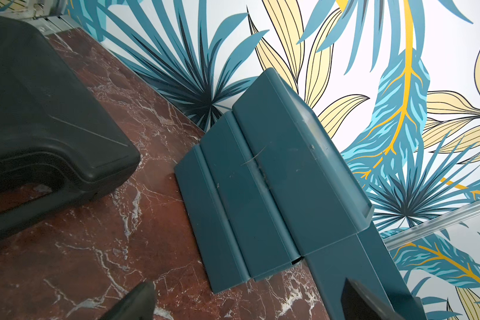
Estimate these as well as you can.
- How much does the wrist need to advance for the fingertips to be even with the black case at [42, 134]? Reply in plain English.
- The black case at [42, 134] is 10.6 centimeters ahead.
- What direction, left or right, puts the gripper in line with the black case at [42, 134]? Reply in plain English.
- Left, as far as I can tell.
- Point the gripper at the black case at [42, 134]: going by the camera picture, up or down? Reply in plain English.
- It's up.
